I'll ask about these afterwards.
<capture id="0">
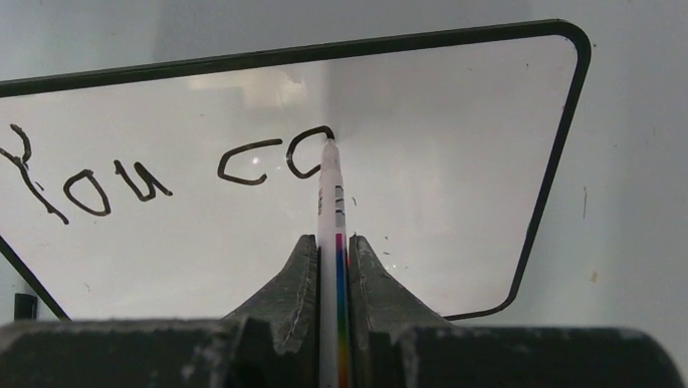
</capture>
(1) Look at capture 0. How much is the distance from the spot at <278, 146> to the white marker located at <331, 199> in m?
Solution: 0.054 m
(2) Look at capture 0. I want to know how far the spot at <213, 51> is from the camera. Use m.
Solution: 0.352 m
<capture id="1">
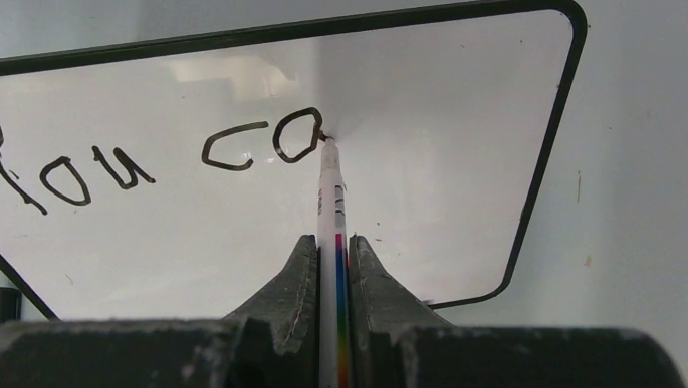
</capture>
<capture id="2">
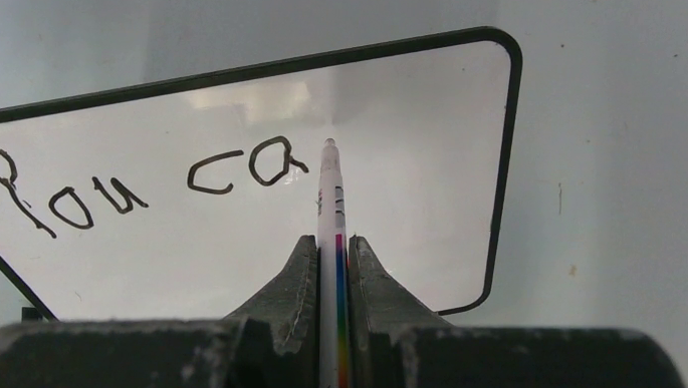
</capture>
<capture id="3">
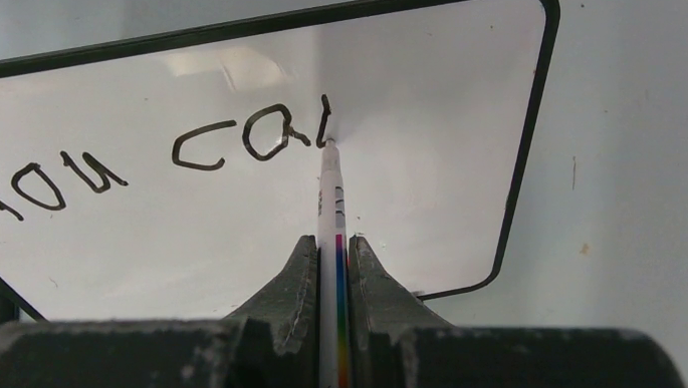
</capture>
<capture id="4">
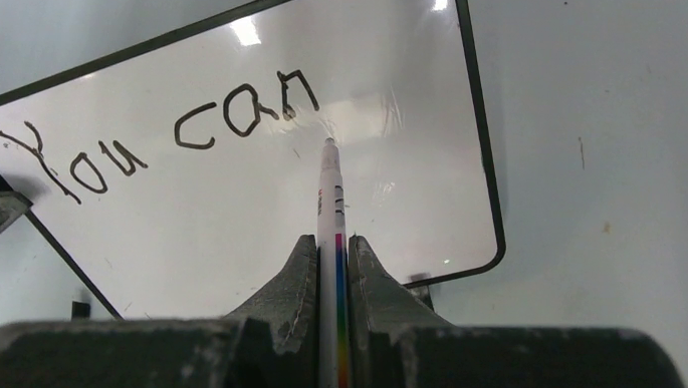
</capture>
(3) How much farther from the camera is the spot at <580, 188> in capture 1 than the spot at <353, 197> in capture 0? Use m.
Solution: 0.109 m
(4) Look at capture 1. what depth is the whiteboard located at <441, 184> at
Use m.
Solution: 0.225 m
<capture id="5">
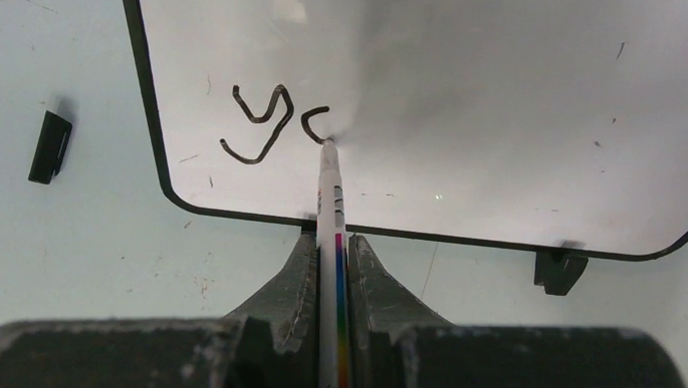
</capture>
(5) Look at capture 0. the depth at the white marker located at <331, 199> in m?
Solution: 0.158 m
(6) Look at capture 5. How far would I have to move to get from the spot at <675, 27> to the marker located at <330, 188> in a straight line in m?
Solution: 0.142 m
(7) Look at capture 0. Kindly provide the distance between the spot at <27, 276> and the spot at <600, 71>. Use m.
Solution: 0.427 m
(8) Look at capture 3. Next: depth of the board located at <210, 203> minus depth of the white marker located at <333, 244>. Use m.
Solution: 0.083 m
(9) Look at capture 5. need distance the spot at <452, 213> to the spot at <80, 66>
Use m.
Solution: 0.234 m
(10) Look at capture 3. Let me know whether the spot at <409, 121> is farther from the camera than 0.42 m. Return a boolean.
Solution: false
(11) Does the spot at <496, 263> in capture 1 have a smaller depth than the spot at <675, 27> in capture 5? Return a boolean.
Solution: false
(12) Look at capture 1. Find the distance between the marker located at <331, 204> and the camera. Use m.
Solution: 0.155 m
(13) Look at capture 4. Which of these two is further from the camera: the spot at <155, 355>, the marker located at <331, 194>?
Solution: the marker located at <331, 194>
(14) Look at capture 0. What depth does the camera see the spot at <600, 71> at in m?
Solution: 0.349 m
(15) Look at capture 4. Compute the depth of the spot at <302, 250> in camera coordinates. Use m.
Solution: 0.125 m
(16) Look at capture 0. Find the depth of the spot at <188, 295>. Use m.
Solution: 0.269 m
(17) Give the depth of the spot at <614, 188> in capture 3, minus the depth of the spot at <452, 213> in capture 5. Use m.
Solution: 0.088 m
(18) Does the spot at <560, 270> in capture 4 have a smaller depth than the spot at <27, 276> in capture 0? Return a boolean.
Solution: false
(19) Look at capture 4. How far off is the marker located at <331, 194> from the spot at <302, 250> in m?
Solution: 0.039 m
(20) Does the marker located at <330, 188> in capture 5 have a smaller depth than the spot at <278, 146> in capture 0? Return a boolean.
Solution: true
